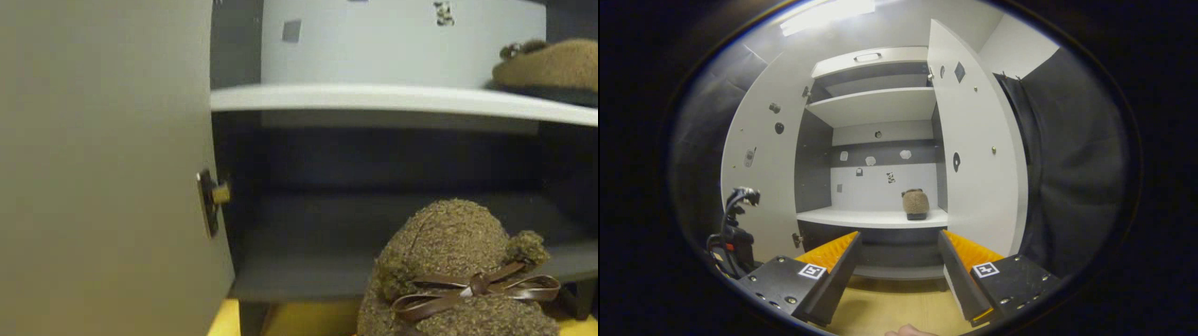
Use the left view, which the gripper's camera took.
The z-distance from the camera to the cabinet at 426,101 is 10.0 inches.
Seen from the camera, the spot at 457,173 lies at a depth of 19.5 inches.
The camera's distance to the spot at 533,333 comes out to 3.3 inches.
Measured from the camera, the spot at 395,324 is 4.6 inches away.
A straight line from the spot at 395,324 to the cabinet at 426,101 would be 8.0 inches long.
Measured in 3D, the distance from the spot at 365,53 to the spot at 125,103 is 16.6 inches.
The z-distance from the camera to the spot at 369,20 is 18.8 inches.
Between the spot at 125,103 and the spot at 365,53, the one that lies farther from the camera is the spot at 365,53.
